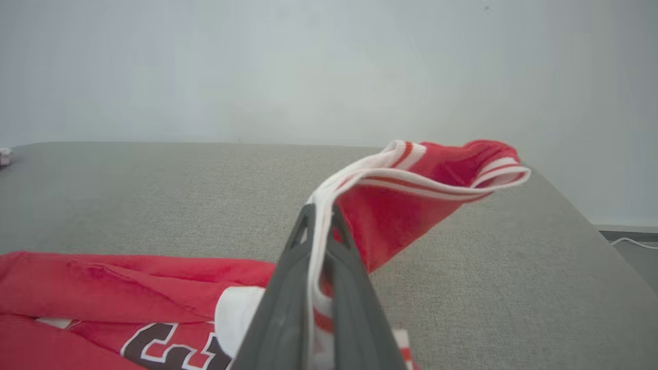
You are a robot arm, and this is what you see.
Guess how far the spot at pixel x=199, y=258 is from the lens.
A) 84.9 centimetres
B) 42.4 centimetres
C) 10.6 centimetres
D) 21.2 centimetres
D) 21.2 centimetres

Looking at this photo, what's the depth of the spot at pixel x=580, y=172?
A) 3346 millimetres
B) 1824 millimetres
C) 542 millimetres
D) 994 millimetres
C) 542 millimetres

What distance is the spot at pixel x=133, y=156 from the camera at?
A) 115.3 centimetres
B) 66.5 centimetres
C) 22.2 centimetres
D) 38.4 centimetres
D) 38.4 centimetres

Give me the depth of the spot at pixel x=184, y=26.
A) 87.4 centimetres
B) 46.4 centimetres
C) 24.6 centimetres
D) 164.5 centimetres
B) 46.4 centimetres

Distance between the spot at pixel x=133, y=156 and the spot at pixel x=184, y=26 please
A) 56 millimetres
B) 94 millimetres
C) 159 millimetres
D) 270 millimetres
D) 270 millimetres

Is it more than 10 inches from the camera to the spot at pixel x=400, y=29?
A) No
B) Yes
B) Yes

